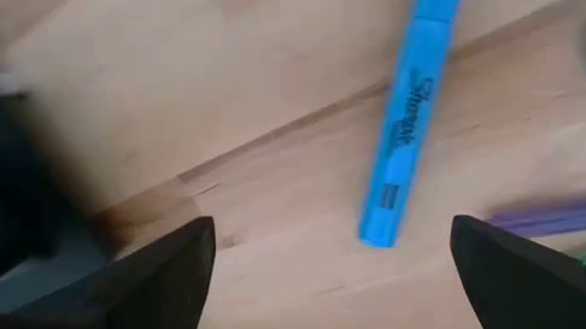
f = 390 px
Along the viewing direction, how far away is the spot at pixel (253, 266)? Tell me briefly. Approximately 20.5 centimeters.
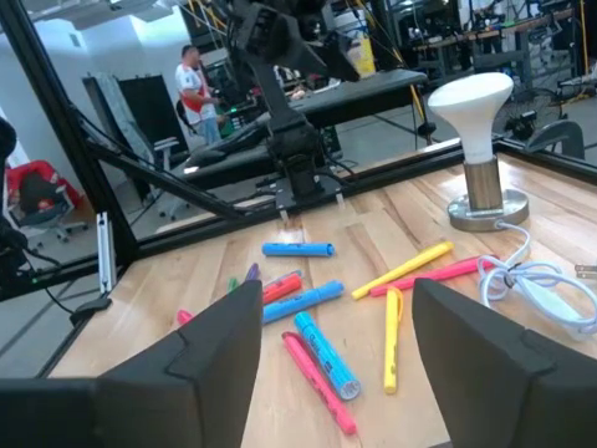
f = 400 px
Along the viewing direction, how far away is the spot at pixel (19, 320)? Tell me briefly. Approximately 296.6 centimeters.
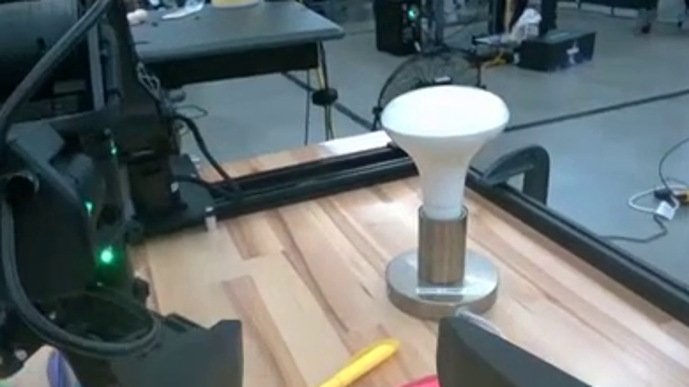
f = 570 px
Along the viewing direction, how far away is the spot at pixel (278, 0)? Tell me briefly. Approximately 128.6 centimeters.
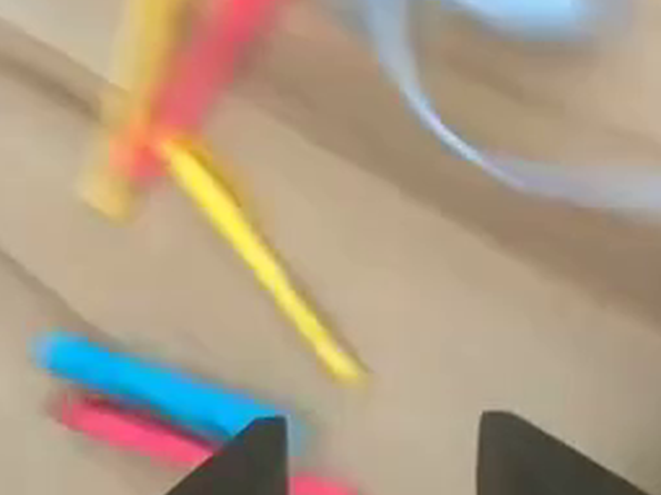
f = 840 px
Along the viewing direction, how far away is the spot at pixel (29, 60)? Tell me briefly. Approximately 41.2 centimeters.
